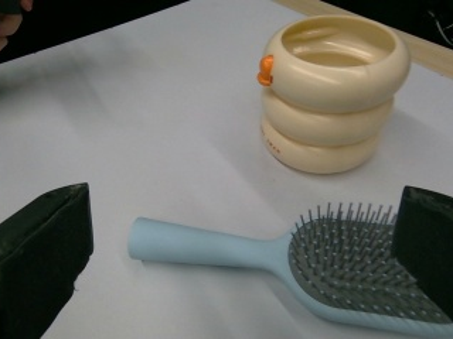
If you trim the photo inward from its left edge, which gets cut off first, the hairbrush seen at (330, 259) or the brush handle seen at (163, 242)?
the brush handle
If a crop box centered on the brush handle seen at (163, 242) were slid until it was centered on the hairbrush seen at (330, 259), would it slide right or left?
right
